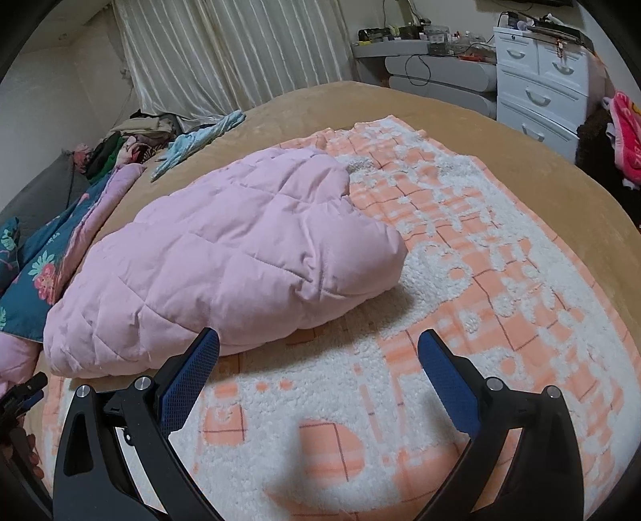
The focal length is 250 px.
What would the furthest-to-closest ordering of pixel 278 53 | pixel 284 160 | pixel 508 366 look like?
pixel 278 53
pixel 284 160
pixel 508 366

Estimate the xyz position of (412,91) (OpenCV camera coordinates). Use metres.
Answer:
(0.709, -1.293, 1.432)

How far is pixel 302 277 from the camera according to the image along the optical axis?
16.6 cm

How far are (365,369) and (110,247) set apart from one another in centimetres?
31.3

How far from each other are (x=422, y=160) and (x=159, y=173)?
101.8cm

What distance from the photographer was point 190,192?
0.869ft

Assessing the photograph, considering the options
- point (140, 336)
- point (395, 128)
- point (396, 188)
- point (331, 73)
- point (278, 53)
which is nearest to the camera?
point (140, 336)

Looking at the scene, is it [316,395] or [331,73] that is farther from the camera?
[331,73]

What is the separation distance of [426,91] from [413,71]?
214mm

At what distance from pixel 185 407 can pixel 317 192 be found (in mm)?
187

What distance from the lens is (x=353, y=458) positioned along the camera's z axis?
13.5cm

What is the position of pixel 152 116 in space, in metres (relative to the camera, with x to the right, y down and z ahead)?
(-1.726, -1.528, 1.780)

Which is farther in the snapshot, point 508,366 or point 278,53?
point 278,53

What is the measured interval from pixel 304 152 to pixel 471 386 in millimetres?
284

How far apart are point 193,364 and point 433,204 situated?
0.969 ft

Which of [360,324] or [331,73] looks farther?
[331,73]

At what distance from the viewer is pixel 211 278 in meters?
0.172

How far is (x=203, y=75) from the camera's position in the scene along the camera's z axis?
1.749 metres

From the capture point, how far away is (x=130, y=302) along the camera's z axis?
175 millimetres

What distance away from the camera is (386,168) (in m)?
0.350

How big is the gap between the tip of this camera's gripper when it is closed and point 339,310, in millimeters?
53

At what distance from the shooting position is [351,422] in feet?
0.509

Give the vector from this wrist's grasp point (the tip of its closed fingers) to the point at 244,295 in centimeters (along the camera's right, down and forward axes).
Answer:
(-5.2, -1.4, 3.5)

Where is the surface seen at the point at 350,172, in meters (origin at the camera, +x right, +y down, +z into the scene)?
(0.051, -0.143, 0.368)

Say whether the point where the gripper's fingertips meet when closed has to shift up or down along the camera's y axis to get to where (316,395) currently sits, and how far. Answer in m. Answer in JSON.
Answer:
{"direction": "down", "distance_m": 0.070}

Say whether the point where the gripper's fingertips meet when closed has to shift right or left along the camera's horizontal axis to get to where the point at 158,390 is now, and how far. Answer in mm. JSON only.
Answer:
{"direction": "left", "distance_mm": 56}

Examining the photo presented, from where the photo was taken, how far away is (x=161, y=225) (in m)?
0.224
